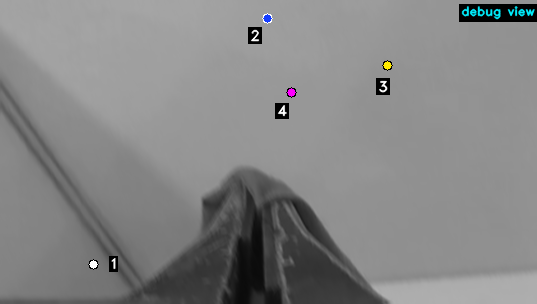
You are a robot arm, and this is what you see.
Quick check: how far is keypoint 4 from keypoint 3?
15.4 centimeters
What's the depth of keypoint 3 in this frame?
75.4 centimeters
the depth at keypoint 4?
83.3 centimeters
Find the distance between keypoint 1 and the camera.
117.0 centimeters
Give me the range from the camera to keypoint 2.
77.3 centimeters
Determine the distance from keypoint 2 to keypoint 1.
68.4 centimeters
